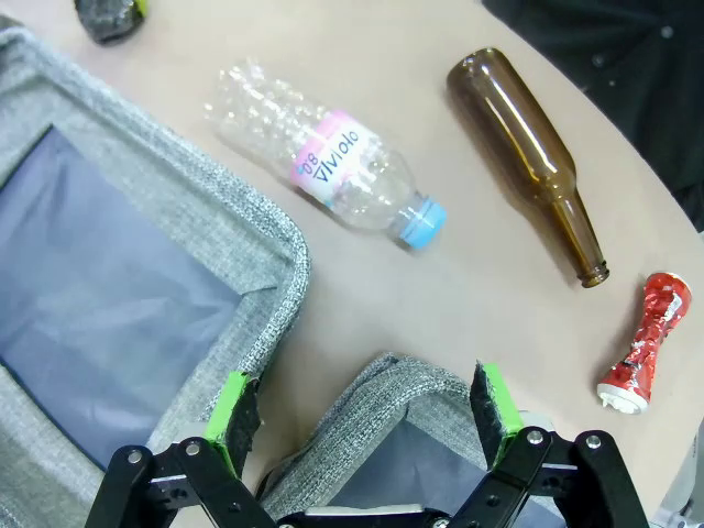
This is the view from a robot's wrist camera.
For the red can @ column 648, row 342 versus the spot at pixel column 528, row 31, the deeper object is the spot at pixel column 528, row 31.
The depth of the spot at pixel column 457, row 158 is 29.2 cm.
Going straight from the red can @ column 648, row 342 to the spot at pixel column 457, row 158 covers 22.0 cm.
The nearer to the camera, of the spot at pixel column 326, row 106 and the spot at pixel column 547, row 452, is the spot at pixel column 547, row 452.
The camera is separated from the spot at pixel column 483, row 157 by 29.6 cm.
